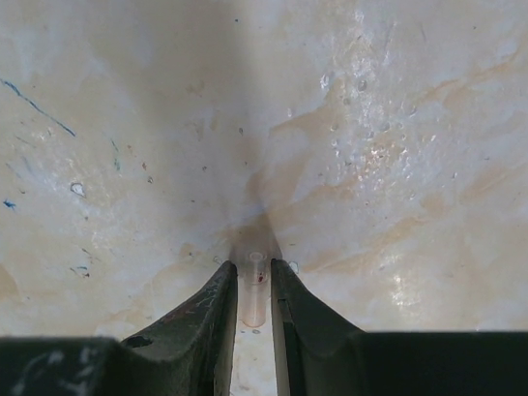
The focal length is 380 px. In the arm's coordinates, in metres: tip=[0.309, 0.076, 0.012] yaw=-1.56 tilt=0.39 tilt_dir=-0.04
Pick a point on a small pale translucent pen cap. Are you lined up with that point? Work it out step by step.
Small pale translucent pen cap: at (254, 296)
Where the gripper would land: (254, 262)
Offset right in the image ~ 0.000 m
Offset up in the image ~ -0.018 m
Image right, in the arm's axes = (cos(yaw), sin(yaw)) = (cos(-1.56), sin(-1.56)) = (0.011, -1.000)
Image up, in the arm's axes = (-sin(yaw), cos(yaw)) = (1.000, 0.011)
Move = offset right * image right + offset up * image up = 0.000 * (0.011, -1.000) + (-0.018) * (1.000, 0.011) = (-0.018, 0.000) m
New position = tip + move = (0.309, 0.076) + (-0.018, 0.000) = (0.291, 0.076) m
Distance to move = sqrt((-0.018)**2 + 0.000**2) = 0.018 m
Lined up (within 0.02 m)? 0.018 < 0.02, so yes
